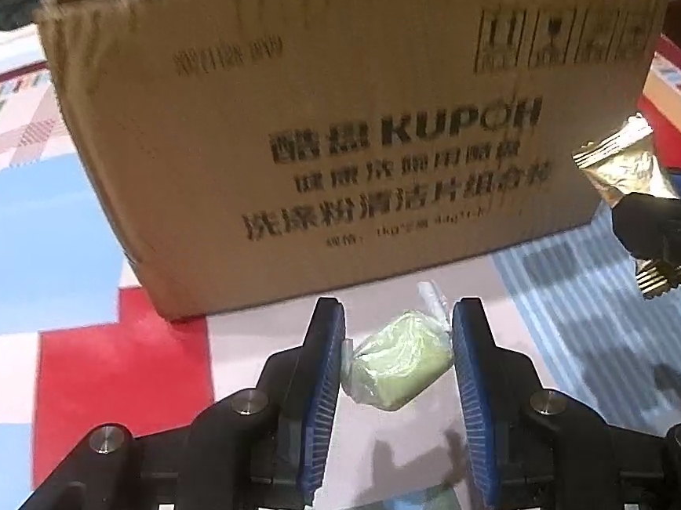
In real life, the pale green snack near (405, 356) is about 0.03 meters long.
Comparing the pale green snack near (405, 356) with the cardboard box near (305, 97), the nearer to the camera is the pale green snack.
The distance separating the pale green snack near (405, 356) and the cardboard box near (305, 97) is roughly 0.08 meters.
